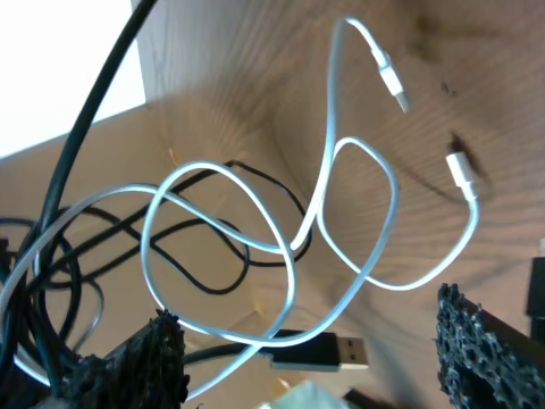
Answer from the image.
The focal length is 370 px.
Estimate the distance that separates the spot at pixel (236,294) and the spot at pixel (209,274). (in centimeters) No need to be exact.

9

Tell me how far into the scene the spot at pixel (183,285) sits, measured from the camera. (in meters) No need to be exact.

0.92

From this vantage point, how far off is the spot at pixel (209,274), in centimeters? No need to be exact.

94

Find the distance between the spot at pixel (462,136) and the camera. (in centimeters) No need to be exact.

18

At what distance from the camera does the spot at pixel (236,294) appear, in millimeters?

948

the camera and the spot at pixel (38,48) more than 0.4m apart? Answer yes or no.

yes

